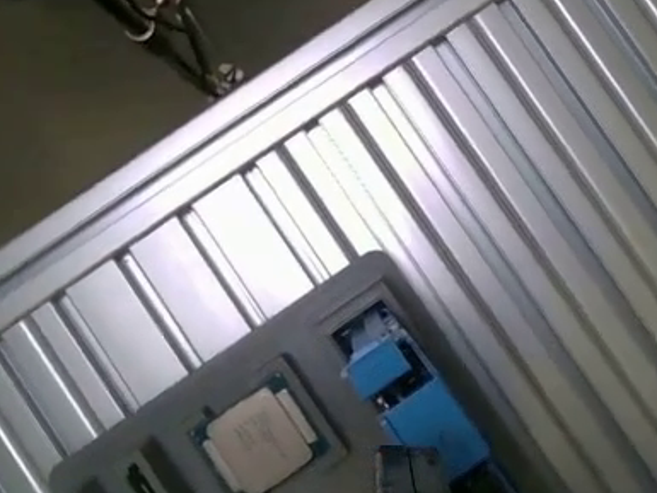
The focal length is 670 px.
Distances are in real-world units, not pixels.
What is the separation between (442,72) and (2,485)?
1.020ft

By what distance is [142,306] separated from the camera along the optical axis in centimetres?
35.1

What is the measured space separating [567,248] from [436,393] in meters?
0.185

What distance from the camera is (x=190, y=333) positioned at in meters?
0.349

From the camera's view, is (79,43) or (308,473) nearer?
(308,473)

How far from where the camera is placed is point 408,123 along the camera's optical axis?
0.344 meters

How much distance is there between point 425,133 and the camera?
1.127 feet

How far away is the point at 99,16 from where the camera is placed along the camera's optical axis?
3.908ft

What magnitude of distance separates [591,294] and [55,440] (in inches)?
11.18

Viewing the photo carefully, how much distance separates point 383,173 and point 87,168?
959 mm

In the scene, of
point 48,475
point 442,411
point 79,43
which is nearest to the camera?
point 442,411

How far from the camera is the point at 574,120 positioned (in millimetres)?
339

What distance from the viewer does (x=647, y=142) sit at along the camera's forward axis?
33.9 cm

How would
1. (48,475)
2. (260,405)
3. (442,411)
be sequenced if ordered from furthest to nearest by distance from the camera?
(48,475)
(260,405)
(442,411)

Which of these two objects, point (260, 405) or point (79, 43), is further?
point (79, 43)

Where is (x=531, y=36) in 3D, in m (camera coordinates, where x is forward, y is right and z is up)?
(0.345, 0.107, 0.111)

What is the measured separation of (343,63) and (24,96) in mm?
1027

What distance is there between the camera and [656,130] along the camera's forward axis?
1.106ft

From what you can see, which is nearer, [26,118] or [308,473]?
[308,473]

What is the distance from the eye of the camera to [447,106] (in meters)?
0.343

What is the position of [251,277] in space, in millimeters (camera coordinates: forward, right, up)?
(348, -39, -15)

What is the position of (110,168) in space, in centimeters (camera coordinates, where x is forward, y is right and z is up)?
(119.0, -38.4, 13.9)

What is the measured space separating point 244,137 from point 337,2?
2.878 feet
